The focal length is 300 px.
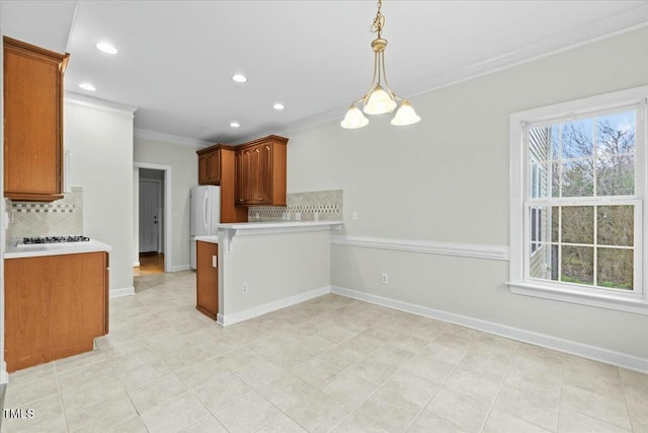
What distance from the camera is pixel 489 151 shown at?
293cm

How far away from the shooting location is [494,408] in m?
1.83

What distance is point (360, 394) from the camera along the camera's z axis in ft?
6.40

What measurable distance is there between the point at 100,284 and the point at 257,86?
2595 millimetres

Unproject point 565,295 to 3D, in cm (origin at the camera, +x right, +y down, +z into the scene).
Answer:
(205, 67, 254)

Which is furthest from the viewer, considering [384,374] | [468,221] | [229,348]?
[468,221]

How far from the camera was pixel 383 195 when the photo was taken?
3.78 metres

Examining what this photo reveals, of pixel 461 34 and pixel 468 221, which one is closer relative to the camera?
pixel 461 34

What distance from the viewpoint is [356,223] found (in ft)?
13.5

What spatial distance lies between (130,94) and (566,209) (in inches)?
194

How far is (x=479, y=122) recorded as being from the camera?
3.00 metres

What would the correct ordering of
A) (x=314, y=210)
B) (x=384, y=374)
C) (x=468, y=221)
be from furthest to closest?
(x=314, y=210), (x=468, y=221), (x=384, y=374)

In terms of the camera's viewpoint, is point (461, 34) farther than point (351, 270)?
No

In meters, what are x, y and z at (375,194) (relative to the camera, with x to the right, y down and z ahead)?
(0.66, -0.29, 3.87)

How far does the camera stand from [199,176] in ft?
20.3

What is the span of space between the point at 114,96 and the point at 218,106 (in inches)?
48.7

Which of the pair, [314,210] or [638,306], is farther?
[314,210]

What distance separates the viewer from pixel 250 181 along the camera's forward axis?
5.54 m

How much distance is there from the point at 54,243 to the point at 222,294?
1679mm

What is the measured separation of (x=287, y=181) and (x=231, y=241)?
7.42 ft

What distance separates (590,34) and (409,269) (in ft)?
8.60

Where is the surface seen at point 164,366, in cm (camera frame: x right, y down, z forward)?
(-121, 114, 227)

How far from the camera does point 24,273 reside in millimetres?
2254
